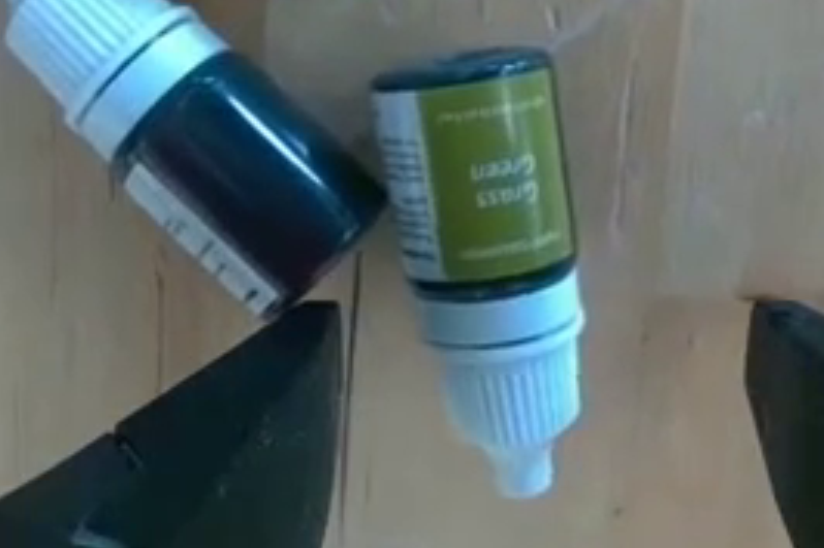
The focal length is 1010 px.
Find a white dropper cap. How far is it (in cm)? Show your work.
Pixel: (509, 342)
Edge pixels: (447, 403), (578, 381)
Apparent size = √((578 - 447)² + (403 - 381)²) = 133 px
Real size ≈ 1.4 cm
Depth = focal length × real size / apparent size = 1010 × 1.4 / 133 = 10.6 cm
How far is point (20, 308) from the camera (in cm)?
12.2
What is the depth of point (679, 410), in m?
0.12
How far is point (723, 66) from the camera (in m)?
0.11
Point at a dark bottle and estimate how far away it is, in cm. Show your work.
Pixel: (233, 168)
Edge pixels: (108, 161), (220, 41)
Apparent size = √((220 - 108)² + (161 - 41)²) = 164 px
Real size ≈ 1.7 cm
Depth = focal length × real size / apparent size = 1010 × 1.7 / 164 = 10.5 cm
